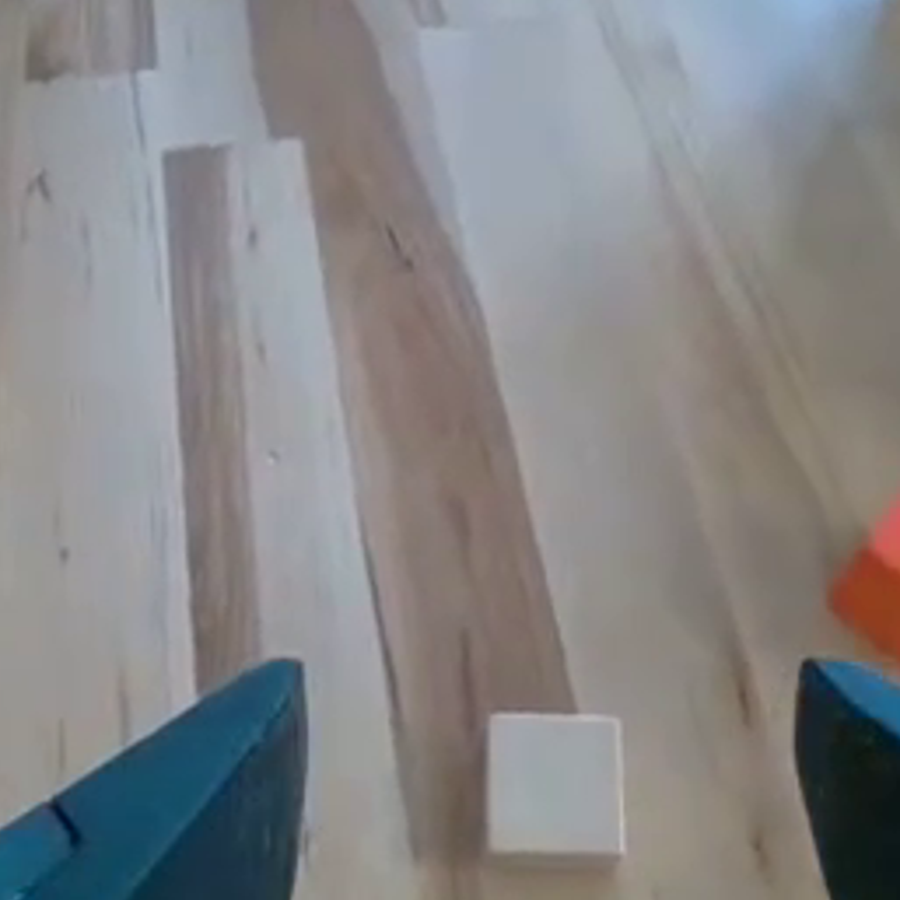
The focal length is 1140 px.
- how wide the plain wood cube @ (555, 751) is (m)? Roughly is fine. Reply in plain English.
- A grasp on the plain wood cube @ (555, 751) requires a jaw opening of about 0.03 m.
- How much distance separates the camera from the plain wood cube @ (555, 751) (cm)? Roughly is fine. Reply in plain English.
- The plain wood cube @ (555, 751) appears at a camera distance of 25 cm.
